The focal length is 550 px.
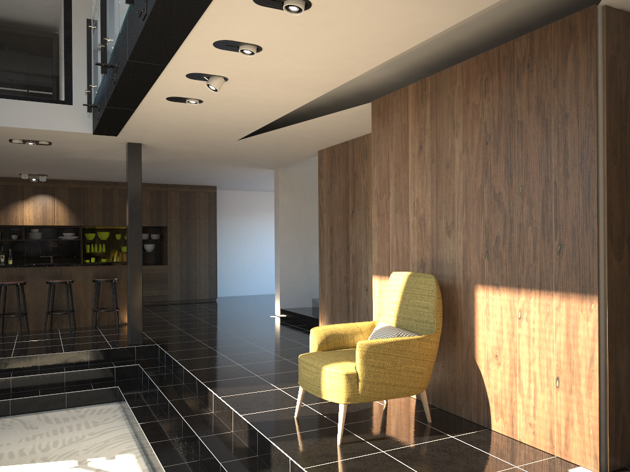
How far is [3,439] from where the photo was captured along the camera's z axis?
5277 mm

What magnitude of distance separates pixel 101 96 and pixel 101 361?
10.9ft

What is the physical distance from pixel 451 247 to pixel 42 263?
7003 mm

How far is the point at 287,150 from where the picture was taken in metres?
8.01

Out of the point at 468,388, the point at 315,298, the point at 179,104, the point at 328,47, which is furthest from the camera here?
the point at 315,298

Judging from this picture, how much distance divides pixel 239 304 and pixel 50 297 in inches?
173

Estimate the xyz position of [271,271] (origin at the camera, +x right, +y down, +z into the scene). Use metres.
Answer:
(-1.16, 0.75, 14.36)

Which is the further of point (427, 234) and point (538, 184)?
point (427, 234)

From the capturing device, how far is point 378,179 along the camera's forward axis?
202 inches

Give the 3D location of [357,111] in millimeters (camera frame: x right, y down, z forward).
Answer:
(442, -1365, 5640)

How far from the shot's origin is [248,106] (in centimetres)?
540

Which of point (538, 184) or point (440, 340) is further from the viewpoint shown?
point (440, 340)

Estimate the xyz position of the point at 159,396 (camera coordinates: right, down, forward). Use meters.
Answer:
(-1.62, 1.60, 5.69)

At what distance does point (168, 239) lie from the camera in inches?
484

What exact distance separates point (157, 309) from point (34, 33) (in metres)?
21.5

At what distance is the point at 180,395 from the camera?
5454 mm

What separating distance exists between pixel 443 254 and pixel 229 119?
2940 mm

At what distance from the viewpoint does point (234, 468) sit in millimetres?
3670

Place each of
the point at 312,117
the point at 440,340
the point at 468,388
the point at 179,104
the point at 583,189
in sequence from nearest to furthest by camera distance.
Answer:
the point at 583,189
the point at 468,388
the point at 440,340
the point at 179,104
the point at 312,117

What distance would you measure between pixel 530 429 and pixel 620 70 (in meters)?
2.29

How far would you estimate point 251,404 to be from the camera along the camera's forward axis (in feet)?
14.9

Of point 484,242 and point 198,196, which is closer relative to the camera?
point 484,242

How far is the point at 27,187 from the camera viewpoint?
11033 millimetres
